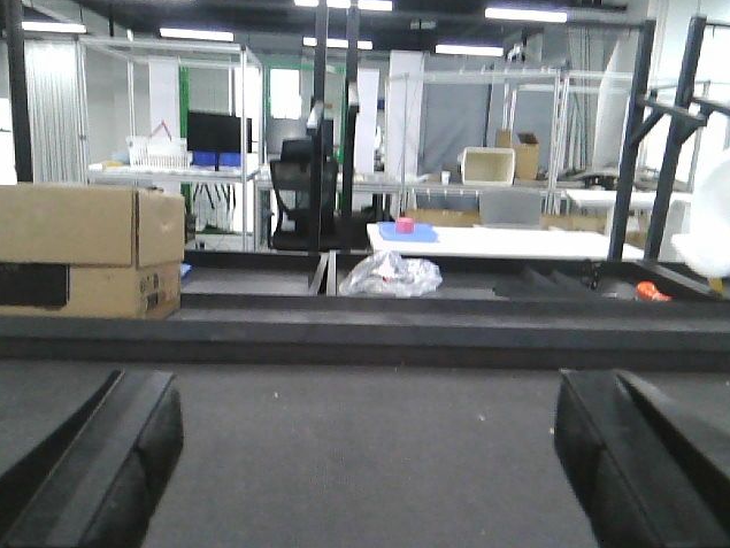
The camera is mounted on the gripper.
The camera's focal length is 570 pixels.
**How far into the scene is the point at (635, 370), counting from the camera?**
98.9 cm

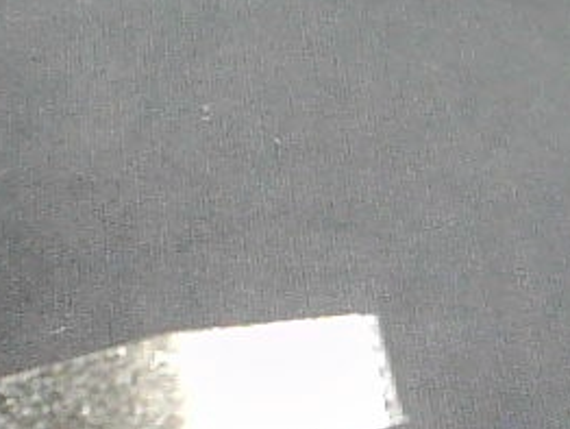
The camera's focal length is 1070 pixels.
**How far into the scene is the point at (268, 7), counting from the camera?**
47.7 cm

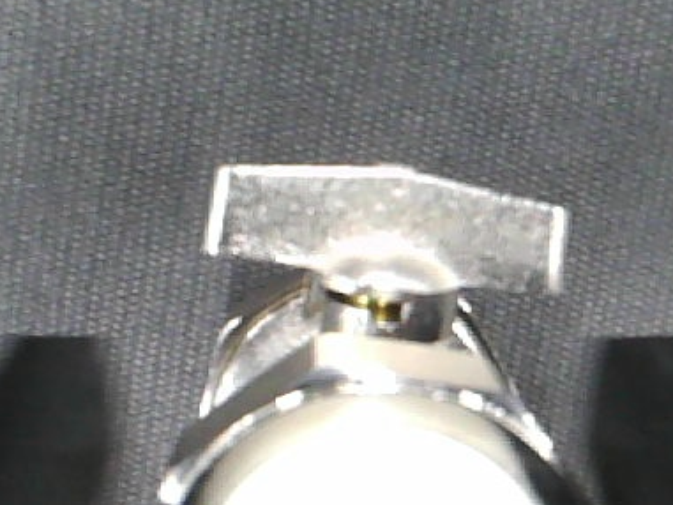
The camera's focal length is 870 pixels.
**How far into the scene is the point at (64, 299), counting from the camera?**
17.0 cm

